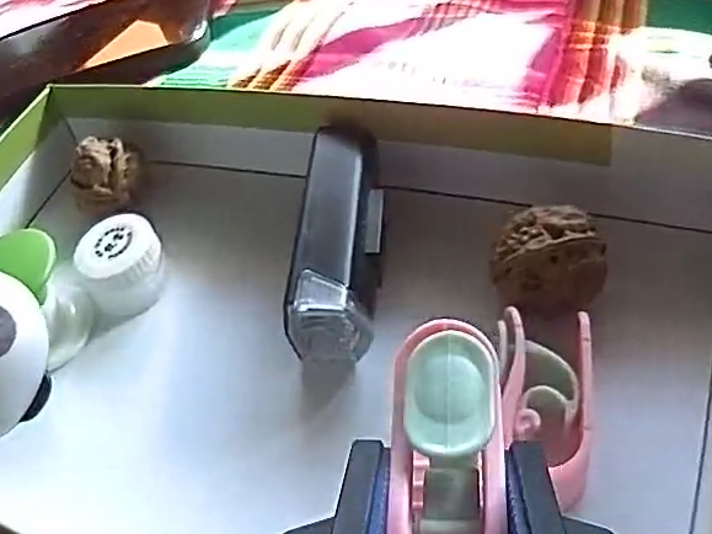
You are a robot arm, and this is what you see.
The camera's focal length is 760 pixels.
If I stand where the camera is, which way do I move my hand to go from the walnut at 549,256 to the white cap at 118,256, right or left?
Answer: Left.
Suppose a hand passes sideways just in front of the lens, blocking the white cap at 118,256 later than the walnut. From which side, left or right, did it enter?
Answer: Right.
